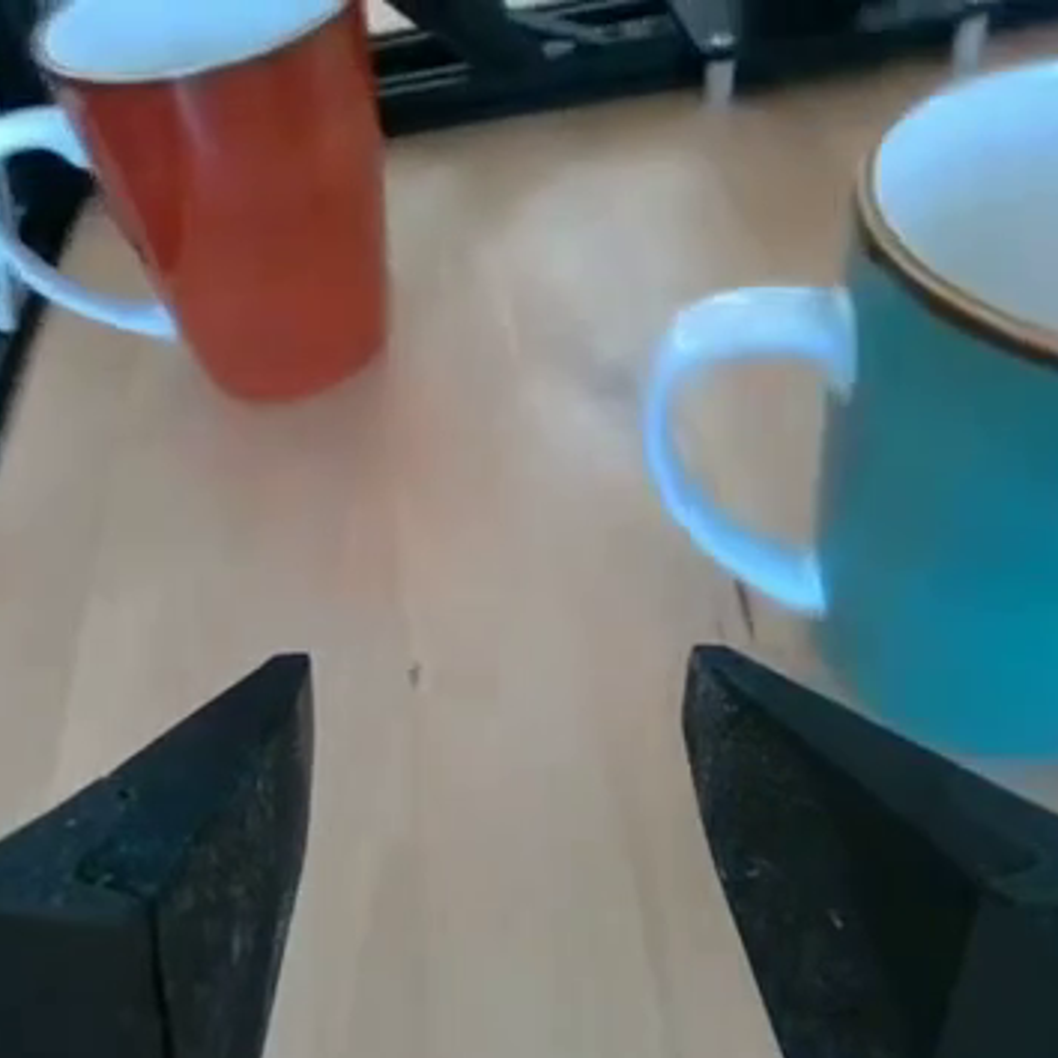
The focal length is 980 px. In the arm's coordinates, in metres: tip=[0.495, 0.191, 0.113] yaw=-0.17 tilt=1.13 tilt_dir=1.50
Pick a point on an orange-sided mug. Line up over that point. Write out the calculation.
Orange-sided mug: pixel (213, 118)
Where the gripper would land: (581, 1036)
Offset right in the image ≈ -0.064 m
Offset up in the image ≈ 0.199 m
Image right, in the arm's axes = (cos(yaw), sin(yaw)) = (cos(-0.17), sin(-0.17)) = (0.986, -0.169)
Image up, in the arm's axes = (-sin(yaw), cos(yaw)) = (0.169, 0.986)
Move = offset right × image right + offset up × image up = -0.064 × (0.986, -0.169) + 0.199 × (0.169, 0.986) = (-0.029, 0.207) m
Target = tip + move = (0.495, 0.191) + (-0.029, 0.207) = (0.466, 0.398) m
Distance to move = √((-0.029)² + 0.207²) = 0.209 m
Lined up before moving (within 0.02 m)? 0.209 ≥ 0.02, so no
